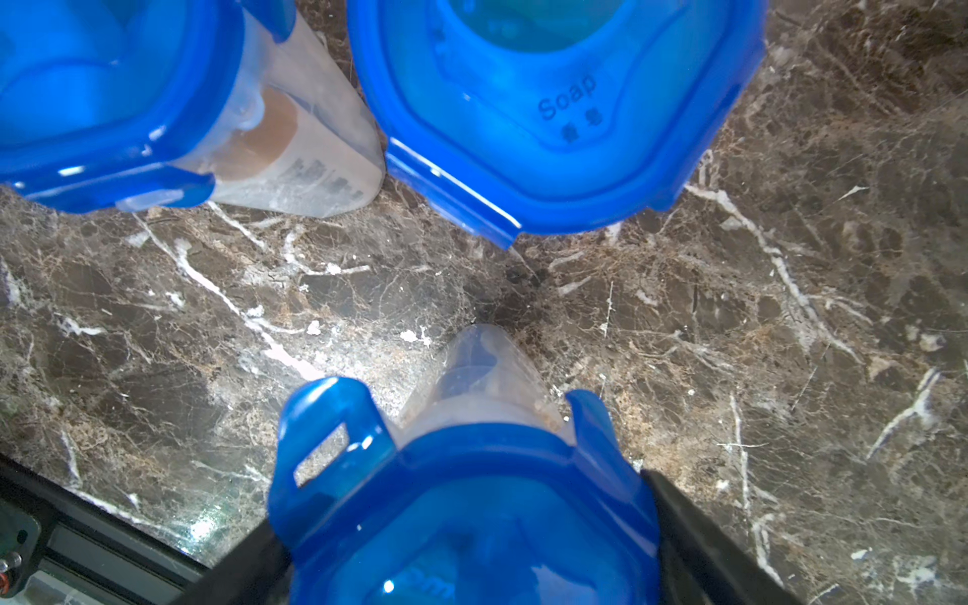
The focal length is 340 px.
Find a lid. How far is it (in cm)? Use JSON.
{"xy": [549, 112], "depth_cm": 7.2}
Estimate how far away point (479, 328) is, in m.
0.22
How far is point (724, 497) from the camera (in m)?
0.24
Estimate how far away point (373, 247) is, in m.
0.22
